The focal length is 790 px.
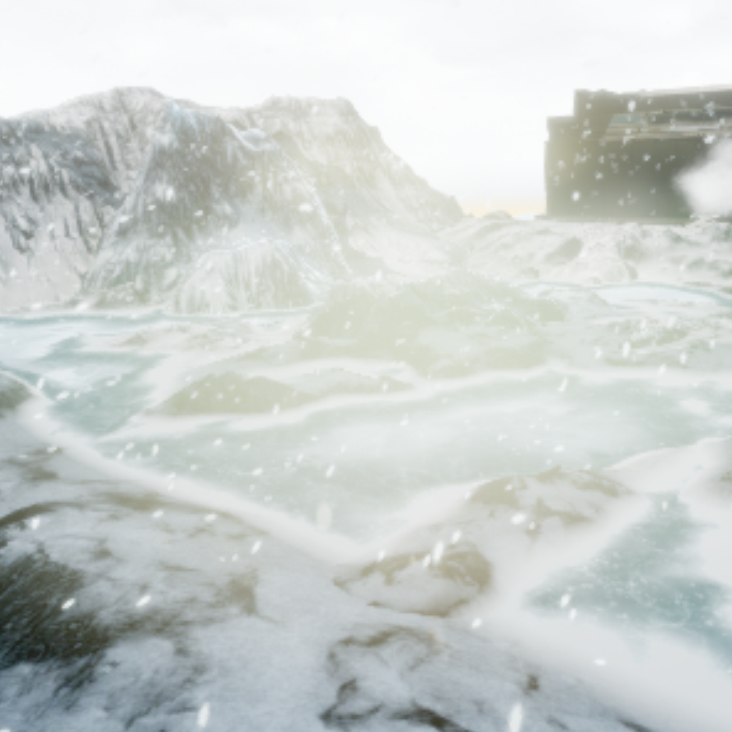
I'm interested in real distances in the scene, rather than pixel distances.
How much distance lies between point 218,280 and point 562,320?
7697 mm

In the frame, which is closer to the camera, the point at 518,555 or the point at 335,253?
the point at 518,555

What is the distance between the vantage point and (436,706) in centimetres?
478

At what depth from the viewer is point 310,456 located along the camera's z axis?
10066 mm

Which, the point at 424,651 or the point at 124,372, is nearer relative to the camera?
the point at 424,651

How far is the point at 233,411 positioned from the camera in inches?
423

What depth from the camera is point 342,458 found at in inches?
390

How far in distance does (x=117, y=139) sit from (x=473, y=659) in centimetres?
2361

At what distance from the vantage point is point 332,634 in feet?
18.0

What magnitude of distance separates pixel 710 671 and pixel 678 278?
1543 cm

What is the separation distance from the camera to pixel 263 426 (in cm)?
1056

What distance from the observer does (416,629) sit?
5664mm

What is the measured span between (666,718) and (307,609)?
7.62 feet

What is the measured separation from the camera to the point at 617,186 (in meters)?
26.3

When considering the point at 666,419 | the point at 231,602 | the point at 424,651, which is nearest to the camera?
the point at 424,651

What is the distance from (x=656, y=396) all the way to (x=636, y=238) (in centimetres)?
1125

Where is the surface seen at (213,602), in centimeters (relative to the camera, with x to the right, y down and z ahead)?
(-98, 148, 580)

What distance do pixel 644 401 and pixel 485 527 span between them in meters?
4.81

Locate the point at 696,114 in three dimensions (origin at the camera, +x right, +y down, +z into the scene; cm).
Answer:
(1306, -988, 2902)

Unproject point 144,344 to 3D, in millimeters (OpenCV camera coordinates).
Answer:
(-3926, -519, 14794)

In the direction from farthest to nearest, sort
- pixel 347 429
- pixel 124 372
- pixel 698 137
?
pixel 698 137 → pixel 124 372 → pixel 347 429

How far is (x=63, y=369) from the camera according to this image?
14319 mm

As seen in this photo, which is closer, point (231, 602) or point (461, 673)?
point (461, 673)
